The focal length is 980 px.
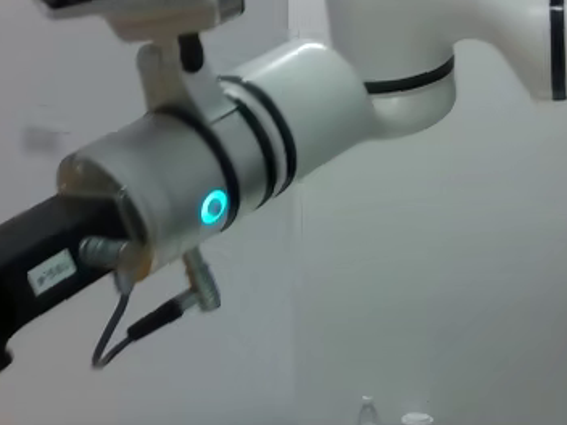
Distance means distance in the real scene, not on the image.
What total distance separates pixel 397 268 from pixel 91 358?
6.133 feet

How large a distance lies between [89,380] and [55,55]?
269 mm

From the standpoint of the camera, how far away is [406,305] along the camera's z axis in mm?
2641

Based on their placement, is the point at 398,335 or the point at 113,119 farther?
the point at 398,335

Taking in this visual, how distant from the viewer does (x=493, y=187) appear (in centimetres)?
256.7

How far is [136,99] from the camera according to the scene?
2.547ft

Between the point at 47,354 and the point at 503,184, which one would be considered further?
the point at 503,184

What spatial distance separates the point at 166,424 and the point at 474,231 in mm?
1877

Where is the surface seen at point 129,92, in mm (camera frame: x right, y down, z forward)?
(-122, -95, 775)

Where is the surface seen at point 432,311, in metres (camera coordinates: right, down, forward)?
(0.396, 0.265, 2.644)

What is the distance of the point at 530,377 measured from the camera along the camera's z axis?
2.673 meters

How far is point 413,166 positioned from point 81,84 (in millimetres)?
1857

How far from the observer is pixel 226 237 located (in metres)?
0.791

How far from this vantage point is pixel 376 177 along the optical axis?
257.4cm

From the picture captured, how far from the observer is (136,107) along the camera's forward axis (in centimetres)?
77.7

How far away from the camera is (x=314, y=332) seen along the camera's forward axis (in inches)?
104.68

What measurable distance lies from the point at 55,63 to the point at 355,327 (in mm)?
1968

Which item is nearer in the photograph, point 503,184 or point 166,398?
point 166,398

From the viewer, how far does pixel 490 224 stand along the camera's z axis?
2588mm

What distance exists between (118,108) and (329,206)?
72.02 inches

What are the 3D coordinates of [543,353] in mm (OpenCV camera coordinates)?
(687, 377, 2661)
